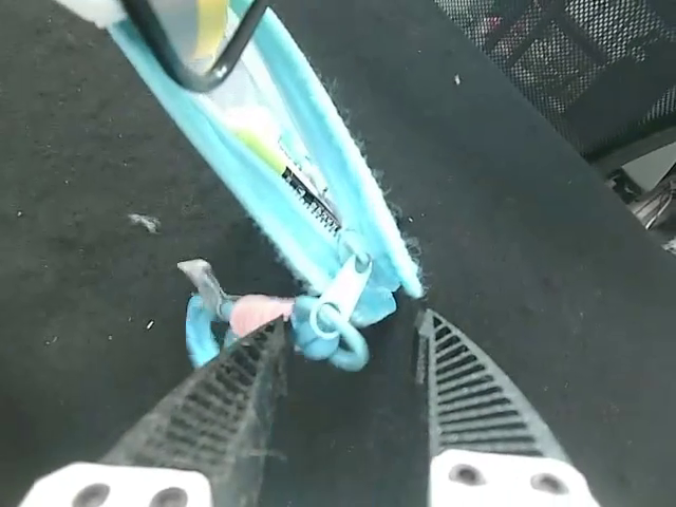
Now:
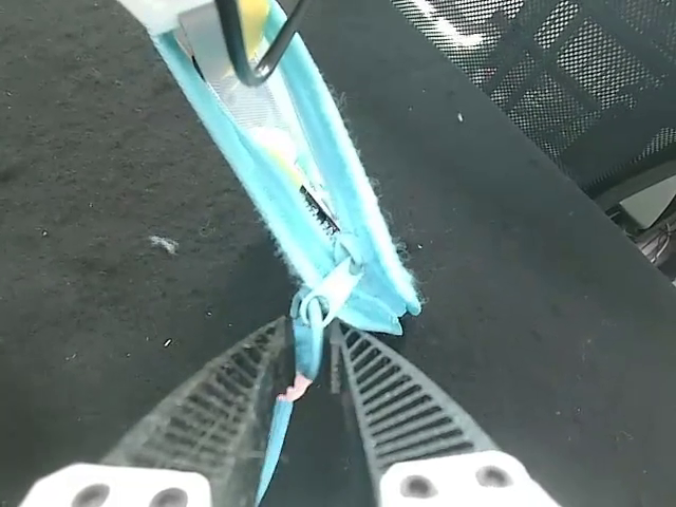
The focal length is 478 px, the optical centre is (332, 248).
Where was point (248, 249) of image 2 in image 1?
[233, 226]
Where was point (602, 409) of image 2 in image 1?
[591, 383]
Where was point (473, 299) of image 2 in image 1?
[465, 273]
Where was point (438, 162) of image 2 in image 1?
[434, 128]
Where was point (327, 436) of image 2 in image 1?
[313, 415]
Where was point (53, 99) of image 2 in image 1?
[24, 67]
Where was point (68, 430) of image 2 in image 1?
[51, 414]
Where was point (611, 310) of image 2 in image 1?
[606, 282]
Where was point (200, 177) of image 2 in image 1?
[181, 149]
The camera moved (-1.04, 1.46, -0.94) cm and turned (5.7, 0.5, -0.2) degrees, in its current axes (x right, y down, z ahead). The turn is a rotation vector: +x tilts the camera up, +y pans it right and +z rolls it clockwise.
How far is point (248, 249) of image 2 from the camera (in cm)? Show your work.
In image 1: (233, 226)
Lens distortion: small
Corrected for the turn = (233, 226) rotated by (-5.7, -0.5, 0.2) degrees = (229, 273)
Disparity in y = 273 − 249 = 24 px
Pixels from centre = 273 − 248 = 25 px
Depth = (focal length × move down − pixels from centre × move ahead) ÷ disparity = (478 × 1.46 − 25 × (-0.94)) ÷ 24 = (697.88 − (-23.5)) ÷ 24 = 721.38 ÷ 24 = 30.1 cm
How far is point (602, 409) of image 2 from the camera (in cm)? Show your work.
In image 1: (591, 383)
Lens distortion: small
Corrected for the turn = (591, 383) rotated by (-5.7, -0.5, 0.2) degrees = (594, 436)
Disparity in y = 436 − 409 = 27 px
Pixels from centre = 436 − 248 = 188 px
Depth = (focal length × move down − pixels from centre × move ahead) ÷ disparity = (478 × 1.46 − 188 × (-0.94)) ÷ 27 = (697.88 − (-176.72)) ÷ 27 = 874.6 ÷ 27 = 32.4 cm
